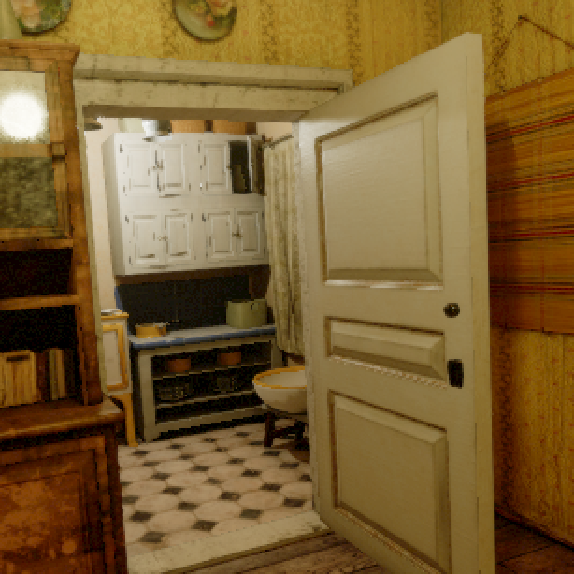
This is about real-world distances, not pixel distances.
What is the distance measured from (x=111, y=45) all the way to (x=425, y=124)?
1.35 meters

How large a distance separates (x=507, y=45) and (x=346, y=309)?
1.46m

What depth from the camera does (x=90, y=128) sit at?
11.9 feet

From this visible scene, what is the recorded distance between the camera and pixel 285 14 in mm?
2914

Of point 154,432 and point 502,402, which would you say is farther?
point 154,432

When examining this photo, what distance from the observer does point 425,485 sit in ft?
7.82

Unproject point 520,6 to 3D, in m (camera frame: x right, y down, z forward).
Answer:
(1.04, -1.27, 2.92)

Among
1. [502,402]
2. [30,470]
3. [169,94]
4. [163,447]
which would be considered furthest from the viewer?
[163,447]

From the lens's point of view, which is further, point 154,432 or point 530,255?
point 154,432

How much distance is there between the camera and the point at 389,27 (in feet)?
10.5

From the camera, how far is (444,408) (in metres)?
2.26

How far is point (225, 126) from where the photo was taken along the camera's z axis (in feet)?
17.0

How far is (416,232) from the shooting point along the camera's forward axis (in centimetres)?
233

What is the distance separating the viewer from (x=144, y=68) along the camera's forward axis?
8.28ft

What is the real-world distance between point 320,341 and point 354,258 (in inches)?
20.3

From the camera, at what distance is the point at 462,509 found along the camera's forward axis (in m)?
2.21

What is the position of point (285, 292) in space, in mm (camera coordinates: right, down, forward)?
(-37, 60, 5016)

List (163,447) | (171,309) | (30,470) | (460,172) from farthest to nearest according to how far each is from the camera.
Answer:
(171,309), (163,447), (460,172), (30,470)

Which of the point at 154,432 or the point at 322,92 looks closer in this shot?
the point at 322,92

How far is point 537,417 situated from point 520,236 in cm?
87

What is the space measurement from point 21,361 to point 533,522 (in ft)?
8.31

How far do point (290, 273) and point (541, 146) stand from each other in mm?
2236

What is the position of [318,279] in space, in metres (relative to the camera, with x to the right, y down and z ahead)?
(0.14, -0.03, 2.98)
